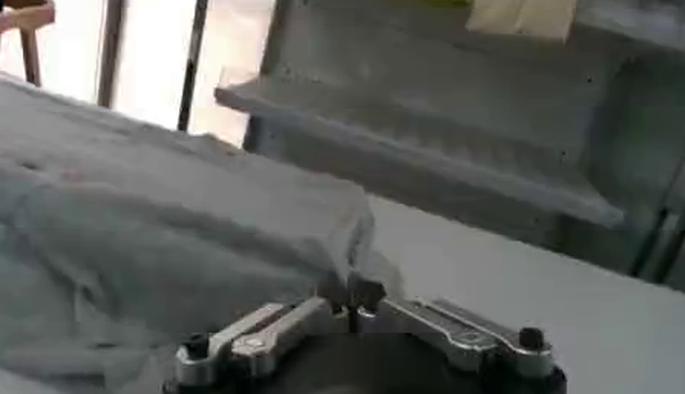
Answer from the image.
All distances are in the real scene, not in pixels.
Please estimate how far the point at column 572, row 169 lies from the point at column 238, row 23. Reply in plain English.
roughly 1.11 metres
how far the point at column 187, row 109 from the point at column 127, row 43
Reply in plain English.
Best guess: 0.92 metres.
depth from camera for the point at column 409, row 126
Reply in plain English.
Depth: 1.21 metres.
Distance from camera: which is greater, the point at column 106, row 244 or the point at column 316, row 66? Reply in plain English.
Farther: the point at column 316, row 66
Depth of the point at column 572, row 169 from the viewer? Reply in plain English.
Maybe 1.25 metres.
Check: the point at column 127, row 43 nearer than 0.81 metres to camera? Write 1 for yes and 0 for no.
0
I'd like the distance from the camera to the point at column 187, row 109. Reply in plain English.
Roughly 1.05 metres from the viewpoint.
